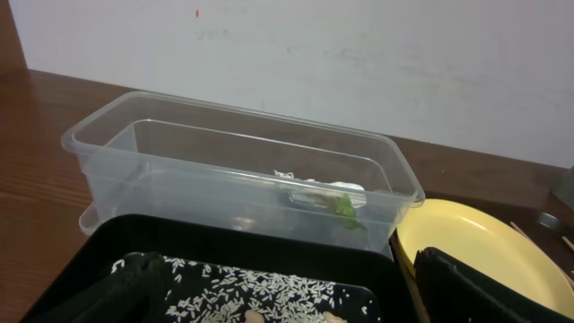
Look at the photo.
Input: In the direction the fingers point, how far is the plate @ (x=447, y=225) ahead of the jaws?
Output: The plate @ (x=447, y=225) is 9.3 in ahead.
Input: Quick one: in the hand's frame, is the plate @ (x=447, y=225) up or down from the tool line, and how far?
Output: Move the gripper 6.8 in down.
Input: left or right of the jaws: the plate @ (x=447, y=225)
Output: The answer is right.
